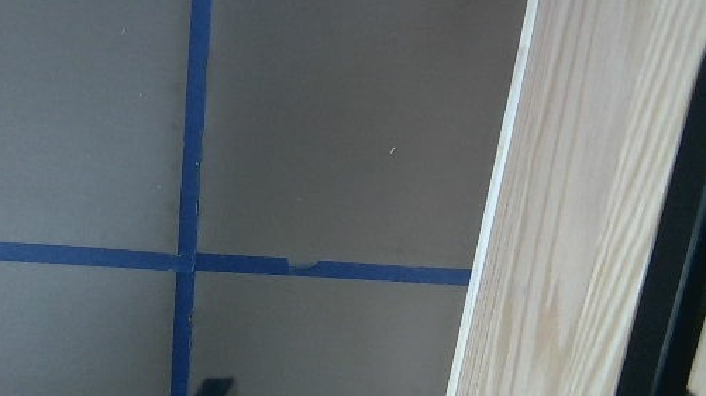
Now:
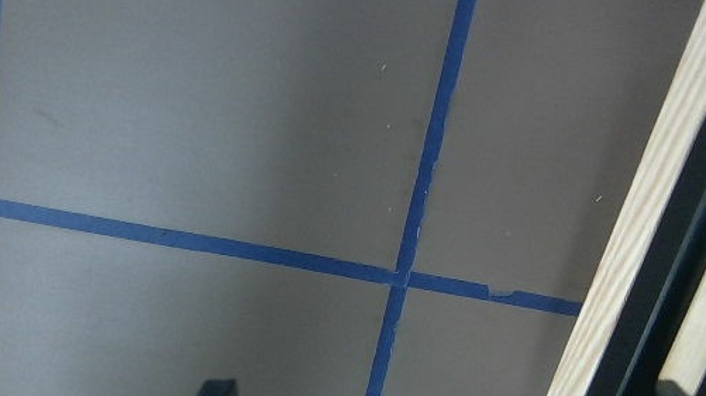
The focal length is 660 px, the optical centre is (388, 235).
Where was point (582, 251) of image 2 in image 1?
[385, 209]
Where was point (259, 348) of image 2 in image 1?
[39, 359]
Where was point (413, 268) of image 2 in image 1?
[198, 249]
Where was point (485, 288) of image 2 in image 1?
[284, 261]
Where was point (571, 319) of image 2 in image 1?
[393, 285]
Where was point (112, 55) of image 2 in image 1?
out of view
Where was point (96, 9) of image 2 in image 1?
out of view
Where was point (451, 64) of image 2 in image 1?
[200, 19]
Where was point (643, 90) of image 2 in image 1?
[418, 28]
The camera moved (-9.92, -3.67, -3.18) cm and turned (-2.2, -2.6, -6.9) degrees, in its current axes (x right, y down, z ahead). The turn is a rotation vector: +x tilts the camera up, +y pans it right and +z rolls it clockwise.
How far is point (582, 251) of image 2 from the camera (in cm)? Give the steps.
Match in image 1: (385, 209)
Lens distortion: small
Without the rotation = (385, 209) rotated by (2.2, 2.6, 6.9) degrees = (420, 185)
Shift in x = 420 - 582 = -162 px
Pixels from centre = 420 - 388 = 32 px
Depth = (focal length * move right - pixels from centre * move ahead) / shift = (660 * (-9.92) - 32 * (-3.18)) / (-162) = (-6547.2 - (-101.76)) / (-162) = -6445.44 / (-162) = 39.8 cm
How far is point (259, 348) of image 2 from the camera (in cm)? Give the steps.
Match in image 1: (39, 359)
Lens distortion: small
Without the rotation = (39, 359) rotated by (2.2, 2.6, 6.9) degrees = (68, 291)
Shift in x = 68 - 259 = -191 px
Pixels from centre = 68 - 388 = -320 px
Depth = (focal length * move right - pixels from centre * move ahead) / shift = (660 * (-9.92) - (-320) * (-3.18)) / (-191) = (-6547.2 - 1017.6) / (-191) = -7564.8 / (-191) = 39.6 cm
